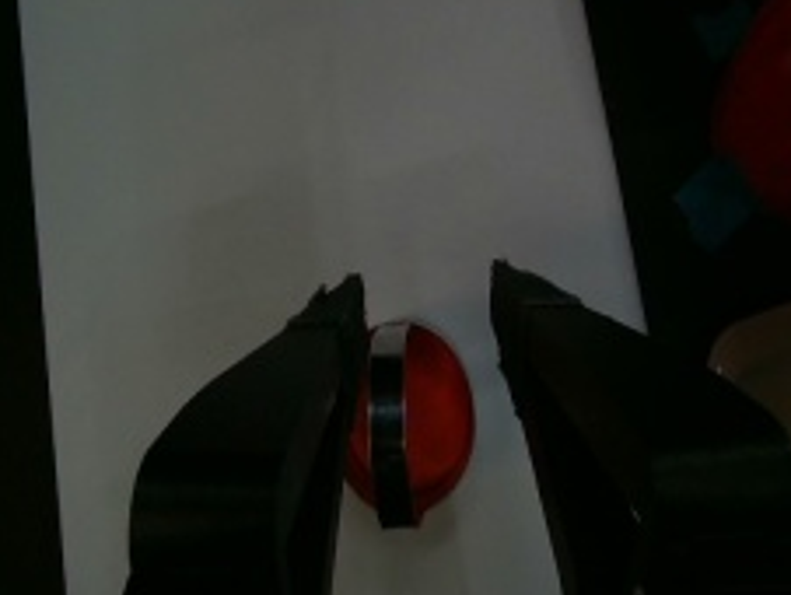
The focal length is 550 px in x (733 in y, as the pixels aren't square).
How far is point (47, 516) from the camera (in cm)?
24.8
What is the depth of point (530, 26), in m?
0.239
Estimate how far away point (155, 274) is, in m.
0.251
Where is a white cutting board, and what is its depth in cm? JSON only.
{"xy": [281, 43], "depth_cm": 25.2}
